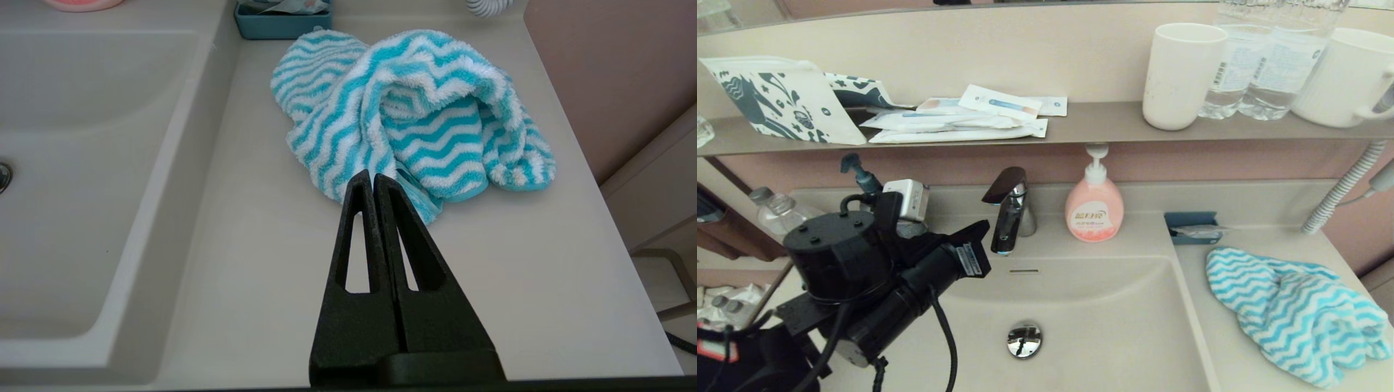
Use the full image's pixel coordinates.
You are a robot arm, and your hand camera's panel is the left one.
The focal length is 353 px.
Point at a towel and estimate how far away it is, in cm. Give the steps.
Location: (414, 109)
Endpoints: (292, 151), (512, 84)
Size in pixels = √((512 − 292)² + (151 − 84)²) = 230 px
Real size ≈ 18.3 cm
Depth = focal length × real size ÷ size in pixels = 353 × 18.3 ÷ 230 = 28.1 cm
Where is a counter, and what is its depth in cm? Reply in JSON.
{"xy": [261, 272], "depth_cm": 28.4}
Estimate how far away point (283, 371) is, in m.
0.25
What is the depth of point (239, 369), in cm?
24.8
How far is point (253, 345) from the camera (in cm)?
25.6
